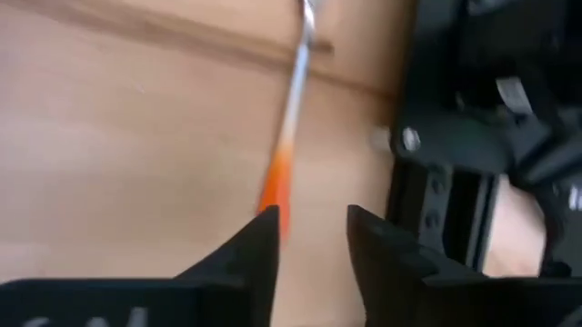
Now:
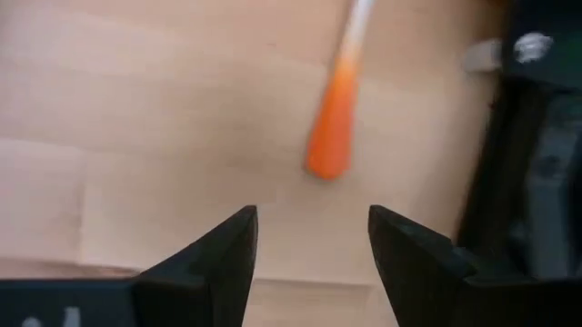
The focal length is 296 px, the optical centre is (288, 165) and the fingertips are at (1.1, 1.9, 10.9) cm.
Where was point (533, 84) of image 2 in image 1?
[416, 163]
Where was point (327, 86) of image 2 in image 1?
[269, 168]
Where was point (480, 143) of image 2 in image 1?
[386, 202]
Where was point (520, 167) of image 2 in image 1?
[414, 219]
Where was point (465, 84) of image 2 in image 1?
[372, 158]
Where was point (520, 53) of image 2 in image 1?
[405, 141]
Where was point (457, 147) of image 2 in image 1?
[370, 207]
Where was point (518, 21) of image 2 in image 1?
[401, 116]
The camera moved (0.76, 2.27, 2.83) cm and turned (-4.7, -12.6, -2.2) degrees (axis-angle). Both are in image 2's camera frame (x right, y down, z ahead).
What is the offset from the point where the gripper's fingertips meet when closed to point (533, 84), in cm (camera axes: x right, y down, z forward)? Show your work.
Same point in image 1: (416, 163)
Lens distortion: small
Without the rotation = (416, 163) rotated by (4.7, 12.6, 2.2) degrees = (504, 144)
Shift in y = 144 - 84 = 60 px
Pixels from centre = 144 - 165 = -21 px
Depth = (focal length * move down - pixels from centre * move ahead) / shift = (296 * 2.27 - (-21) * 2.83) / 60 = (671.92 - (-59.43)) / 60 = 731.35 / 60 = 12.2 cm
Right of the camera = (x - centre x) * depth / focal length = (533 - 288) * 12.2 / 296 = 10.1 cm
Down from the camera = (y - centre y) * depth / focal length = (84 - 165) * 12.2 / 296 = -3.3 cm
From the fingertips = (right, down, depth) - fingertips = (10.1, -3.3, 12.2) - (1.1, 1.9, 10.9) = (9.0, -5.2, 1.3) cm
Would closing now pinch that exact spot? no
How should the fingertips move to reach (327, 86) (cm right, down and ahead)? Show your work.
Same point in image 1: (269, 168)
Lens distortion: small
Without the rotation = (269, 168) rotated by (4.7, 12.6, 2.2) degrees = (335, 144)
Shift in y = 144 - 86 = 58 px
Pixels from centre = 144 - 165 = -21 px
Depth = (focal length * move down - pixels from centre * move ahead) / shift = (296 * 2.27 - (-21) * 2.83) / 58 = (671.92 - (-59.43)) / 58 = 731.35 / 58 = 12.6 cm
Right of the camera = (x - centre x) * depth / focal length = (327 - 288) * 12.6 / 296 = 1.7 cm
Down from the camera = (y - centre y) * depth / focal length = (86 - 165) * 12.6 / 296 = -3.4 cm
From the fingertips = (right, down, depth) - fingertips = (1.7, -3.4, 12.6) - (1.1, 1.9, 10.9) = (0.6, -5.3, 1.7) cm
Would closing now pinch that exact spot? no
